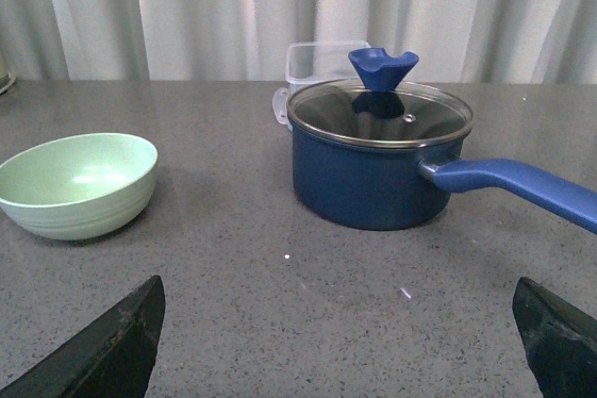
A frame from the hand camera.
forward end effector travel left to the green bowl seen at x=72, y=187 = 29 cm.
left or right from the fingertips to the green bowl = Left.
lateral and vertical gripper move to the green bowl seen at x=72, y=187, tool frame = 23 cm left, 13 cm down.
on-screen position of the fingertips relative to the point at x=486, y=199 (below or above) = Below.
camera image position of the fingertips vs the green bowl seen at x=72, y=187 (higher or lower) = Lower.
